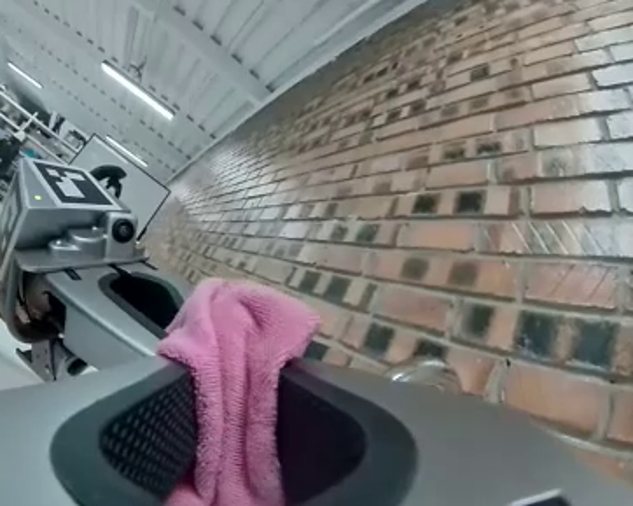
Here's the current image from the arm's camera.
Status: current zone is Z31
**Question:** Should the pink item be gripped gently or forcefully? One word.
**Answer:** Gently

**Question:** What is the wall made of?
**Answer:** The wall seems to be made of bricks.

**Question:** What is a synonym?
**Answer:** A synonym is a word that means the same or nearly the same as another word.

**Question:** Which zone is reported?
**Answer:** The reported zone is Z31.

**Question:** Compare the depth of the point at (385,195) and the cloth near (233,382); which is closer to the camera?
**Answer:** The cloth near (233,382).

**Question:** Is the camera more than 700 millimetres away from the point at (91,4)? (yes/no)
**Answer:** Yes.

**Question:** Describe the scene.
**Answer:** A fuzzy pink cloth is held between the dark, textured pads of a grey gripper. Behind it is a brick wall, with a pale ceiling and strip lights above. On the left is another grey device with a black and white square marker on it.

